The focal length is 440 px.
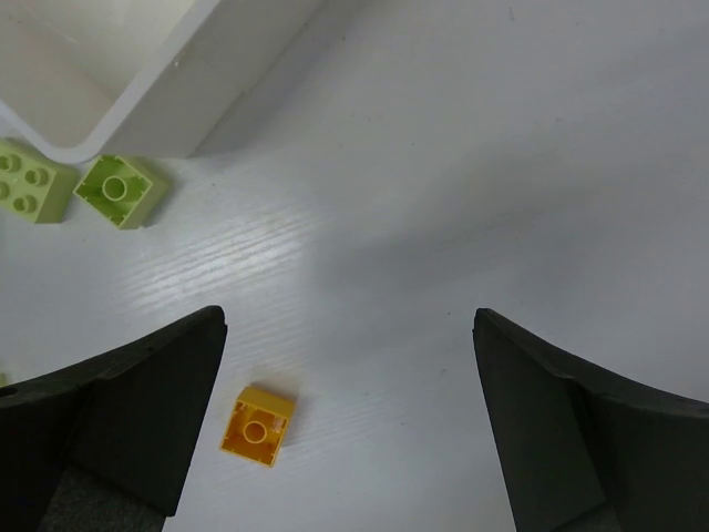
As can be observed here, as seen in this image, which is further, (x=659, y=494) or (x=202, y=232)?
(x=202, y=232)

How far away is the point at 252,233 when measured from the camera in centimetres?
25.0

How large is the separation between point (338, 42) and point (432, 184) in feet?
0.310

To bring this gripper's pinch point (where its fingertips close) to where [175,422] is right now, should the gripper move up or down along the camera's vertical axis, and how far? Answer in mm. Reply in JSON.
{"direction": "down", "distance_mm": 23}

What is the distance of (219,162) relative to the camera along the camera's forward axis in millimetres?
246

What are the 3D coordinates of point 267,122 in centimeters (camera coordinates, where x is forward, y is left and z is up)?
(24.4, 5.4, 7.9)

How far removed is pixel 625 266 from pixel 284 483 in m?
0.240

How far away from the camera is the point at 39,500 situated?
0.069 meters

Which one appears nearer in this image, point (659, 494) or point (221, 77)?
point (659, 494)

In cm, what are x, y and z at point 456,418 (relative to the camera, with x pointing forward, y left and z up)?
(25.8, -5.5, -9.3)

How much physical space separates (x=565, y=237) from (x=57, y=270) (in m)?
0.296

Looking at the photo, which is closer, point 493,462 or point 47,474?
point 47,474

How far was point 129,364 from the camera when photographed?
0.306 feet

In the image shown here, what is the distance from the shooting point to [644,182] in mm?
245

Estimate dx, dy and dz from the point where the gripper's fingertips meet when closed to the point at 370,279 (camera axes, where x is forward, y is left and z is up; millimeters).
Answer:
(102, -9, 9)

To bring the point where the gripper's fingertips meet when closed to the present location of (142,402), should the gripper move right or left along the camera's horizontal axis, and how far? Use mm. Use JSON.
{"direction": "left", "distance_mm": 44}

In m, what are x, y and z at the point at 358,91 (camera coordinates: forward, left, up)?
(0.242, 0.003, 0.096)

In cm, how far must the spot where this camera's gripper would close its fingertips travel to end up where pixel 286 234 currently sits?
11.3

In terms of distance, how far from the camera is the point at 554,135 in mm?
243

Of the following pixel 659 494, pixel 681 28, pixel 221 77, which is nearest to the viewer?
pixel 659 494

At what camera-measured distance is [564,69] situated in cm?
24.0

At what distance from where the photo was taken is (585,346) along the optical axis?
10.00 inches

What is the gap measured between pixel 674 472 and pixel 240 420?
0.229 m

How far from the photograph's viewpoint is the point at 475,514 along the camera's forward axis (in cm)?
26.4

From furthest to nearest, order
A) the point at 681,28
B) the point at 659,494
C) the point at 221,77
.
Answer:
the point at 681,28 → the point at 221,77 → the point at 659,494

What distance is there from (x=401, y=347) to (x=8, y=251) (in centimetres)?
23.7

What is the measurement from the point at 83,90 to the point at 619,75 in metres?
0.287
